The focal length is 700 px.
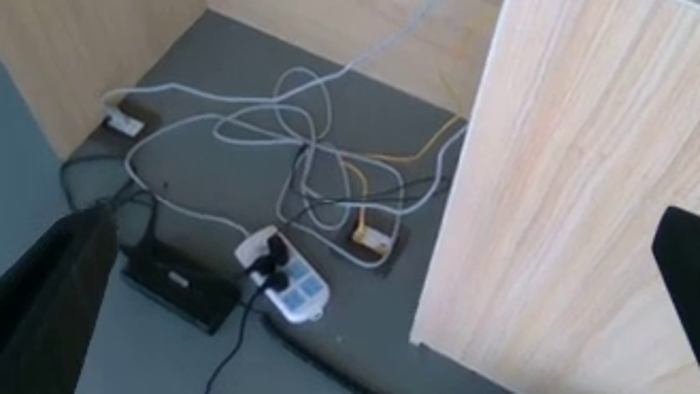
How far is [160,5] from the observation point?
1295 millimetres

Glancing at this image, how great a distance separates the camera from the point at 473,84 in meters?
1.212

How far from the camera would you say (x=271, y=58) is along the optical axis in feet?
4.426

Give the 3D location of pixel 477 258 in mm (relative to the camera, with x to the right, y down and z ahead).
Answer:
(145, 72, 792)

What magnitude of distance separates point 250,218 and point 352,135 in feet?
0.782

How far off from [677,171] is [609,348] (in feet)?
1.025

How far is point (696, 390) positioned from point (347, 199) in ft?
2.007

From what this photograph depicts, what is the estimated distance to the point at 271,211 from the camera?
3.896 feet

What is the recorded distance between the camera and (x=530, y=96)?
1.884ft

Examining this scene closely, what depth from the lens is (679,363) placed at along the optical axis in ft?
2.468

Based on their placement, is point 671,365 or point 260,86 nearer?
point 671,365

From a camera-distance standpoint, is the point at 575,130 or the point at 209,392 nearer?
the point at 575,130

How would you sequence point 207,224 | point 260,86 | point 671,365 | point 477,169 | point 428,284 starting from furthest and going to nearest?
point 260,86 > point 207,224 > point 428,284 > point 671,365 > point 477,169

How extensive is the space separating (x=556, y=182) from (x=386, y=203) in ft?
1.882

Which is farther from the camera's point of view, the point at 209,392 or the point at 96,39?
the point at 96,39

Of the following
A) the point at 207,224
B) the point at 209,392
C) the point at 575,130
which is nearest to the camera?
the point at 575,130

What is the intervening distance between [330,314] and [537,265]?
17.43 inches

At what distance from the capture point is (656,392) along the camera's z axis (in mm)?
821

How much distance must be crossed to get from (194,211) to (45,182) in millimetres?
269

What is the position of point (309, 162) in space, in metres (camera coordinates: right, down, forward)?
(-0.067, -0.055, 1.232)

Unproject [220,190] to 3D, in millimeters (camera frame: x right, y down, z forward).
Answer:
(-219, -7, 1209)

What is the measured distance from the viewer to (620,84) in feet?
1.715

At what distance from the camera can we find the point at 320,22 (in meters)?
1.290
